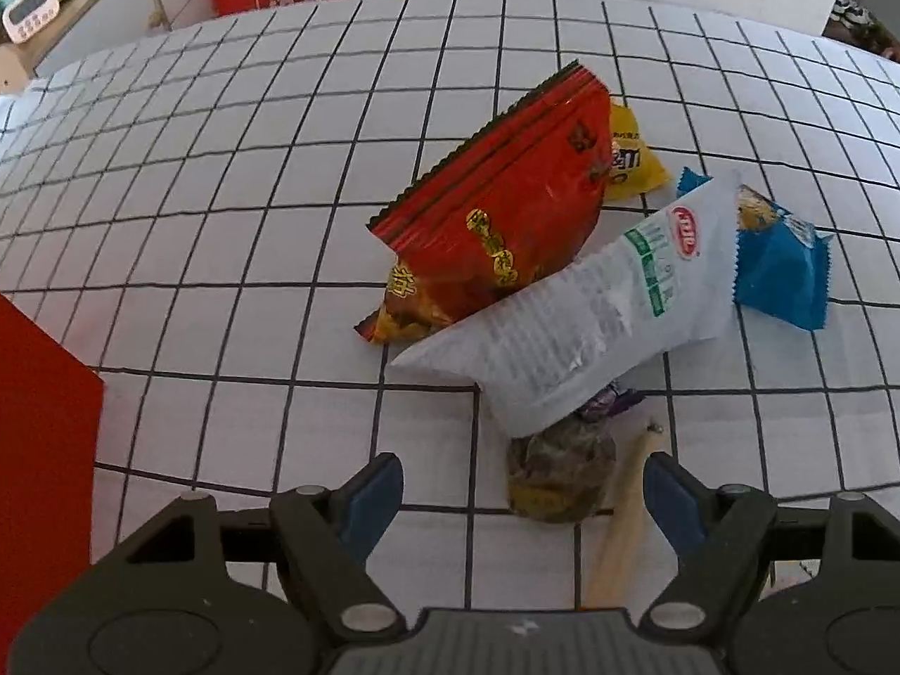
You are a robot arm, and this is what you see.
Prompt: Which is nearer to the camera, would you say: the red bag at [500, 219] or the yellow packet at [632, 156]?
Response: red bag

Prompt: Estimate the distance that separates the blue pack at [775, 261] and the yellow packet at [632, 156]. Measure in inches. Number only.
Response: 3.3

Prompt: Calculate the distance from the cream stick at [624, 535] to the white bag at [565, 325]. Measure in inches. Number only.
Response: 3.0

Prompt: Of the white bag at [565, 325] and the blue pack at [775, 261], which lies nearer to the camera?
Response: white bag

